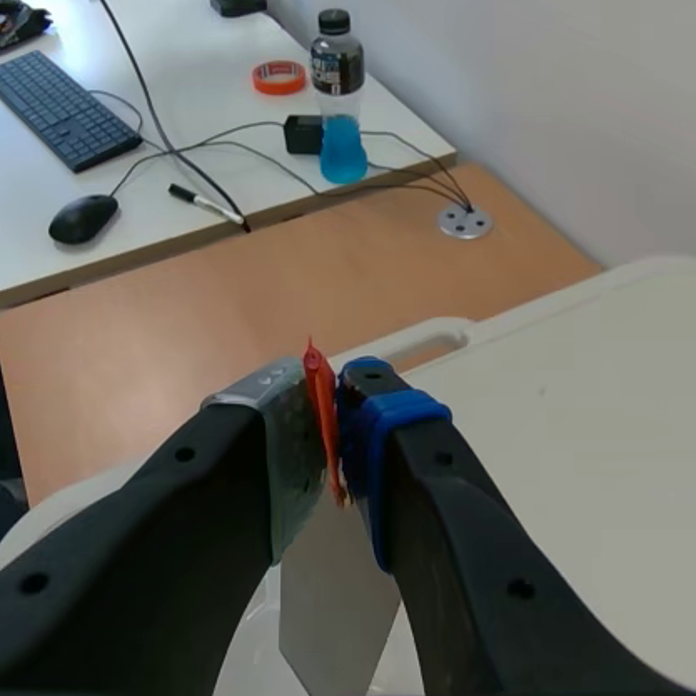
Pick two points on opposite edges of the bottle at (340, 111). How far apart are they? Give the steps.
Actual size ≈ 22.2 cm
Edges: (333, 8), (346, 182)
Apparent size = √((346 − 333)² + (182 − 8)²) = 174 px
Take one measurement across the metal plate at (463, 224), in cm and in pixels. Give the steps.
Actual size ≈ 7.4 cm
Edges: (437, 220), (492, 226)
Apparent size = √((492 − 437)² + (226 − 220)²) = 55 px
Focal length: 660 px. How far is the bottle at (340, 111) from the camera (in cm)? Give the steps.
Distance from the camera = focal length × actual size ÷ apparent size = 660 × 22.2 ÷ 174 = 84.2 cm
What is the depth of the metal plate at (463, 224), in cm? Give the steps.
Distance from the camera = focal length × actual size ÷ apparent size = 660 × 7.4 ÷ 55 = 88.8 cm
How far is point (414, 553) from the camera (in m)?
0.09
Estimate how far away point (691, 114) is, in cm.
62.3
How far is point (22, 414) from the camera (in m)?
0.68
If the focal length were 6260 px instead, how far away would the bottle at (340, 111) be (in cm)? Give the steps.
Distance from the camera = focal length × actual size ÷ apparent size = 6260 × 22.2 ÷ 174 = 798.7 cm
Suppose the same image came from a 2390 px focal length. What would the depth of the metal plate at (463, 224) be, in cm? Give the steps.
Distance from the camera = focal length × actual size ÷ apparent size = 2390 × 7.4 ÷ 55 = 321.6 cm
